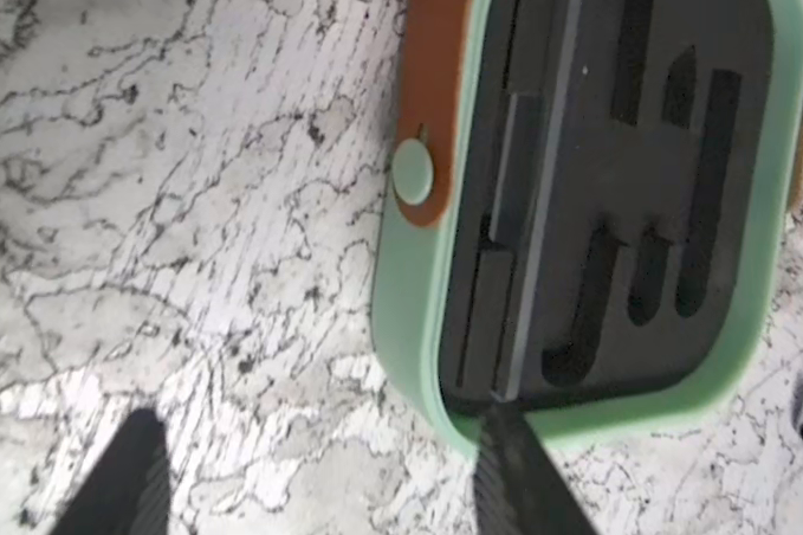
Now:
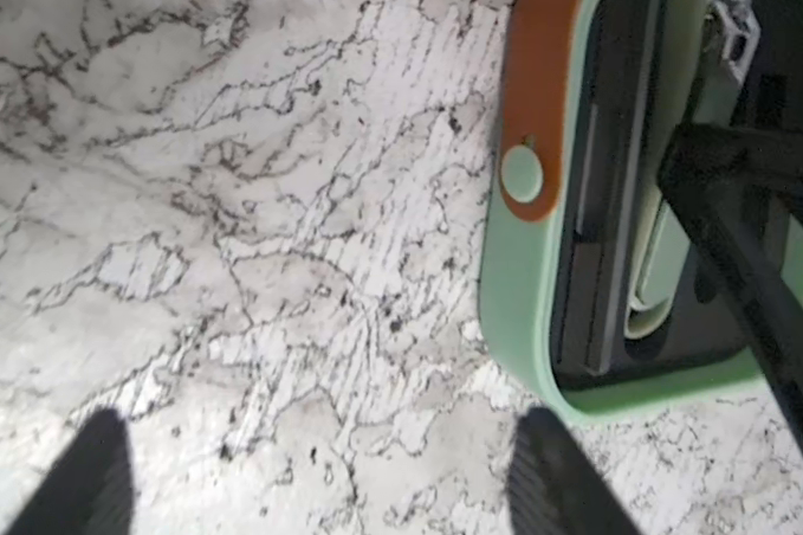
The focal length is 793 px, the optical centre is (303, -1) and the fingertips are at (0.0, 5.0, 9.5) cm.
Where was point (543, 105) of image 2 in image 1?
[434, 97]
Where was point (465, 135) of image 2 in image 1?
[330, 146]
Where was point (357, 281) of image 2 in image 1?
[194, 316]
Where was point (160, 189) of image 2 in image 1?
out of view
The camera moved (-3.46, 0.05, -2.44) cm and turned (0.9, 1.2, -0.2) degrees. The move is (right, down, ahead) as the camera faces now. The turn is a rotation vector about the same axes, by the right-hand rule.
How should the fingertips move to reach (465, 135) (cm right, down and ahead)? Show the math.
In image 1: (330, 146)
Lens distortion: small
Without the rotation = (330, 146) rotated by (-0.9, -1.2, 0.2) degrees = (313, 159)
Parallax in x = 313 - 465 = -152 px
Pixels from centre = 313 - 303 = 10 px
Depth = (focal length * move right - pixels from centre * move ahead) / parallax = (793 * (-3.46) - 10 * (-2.44)) / (-152) = (-2743.78 - (-24.4)) / (-152) = -2719.38 / (-152) = 17.9 cm
Right of the camera ~ 3.7 cm
Down from the camera ~ 2.9 cm
Offset = (right, down, depth) - fingertips = (3.7, 2.9, 17.9) - (0.0, 5.0, 9.5) = (3.7, -2.1, 8.4) cm
If I closed now, would that point be between the fingertips? no
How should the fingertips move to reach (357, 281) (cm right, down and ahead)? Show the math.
In image 1: (194, 316)
Lens distortion: small
Without the rotation = (194, 316) rotated by (-0.9, -1.2, 0.2) degrees = (175, 331)
Parallax in x = 175 - 357 = -182 px
Pixels from centre = 175 - 303 = -128 px
Depth = (focal length * move right - pixels from centre * move ahead) / parallax = (793 * (-3.46) - (-128) * (-2.44)) / (-182) = (-2743.78 - 312.32) / (-182) = -3056.1 / (-182) = 16.8 cm
Right of the camera ~ 1.1 cm
Down from the camera ~ 5.6 cm
Offset = (right, down, depth) - fingertips = (1.1, 5.6, 16.8) - (0.0, 5.0, 9.5) = (1.1, 0.6, 7.3) cm
If I closed now, would that point be between the fingertips? no
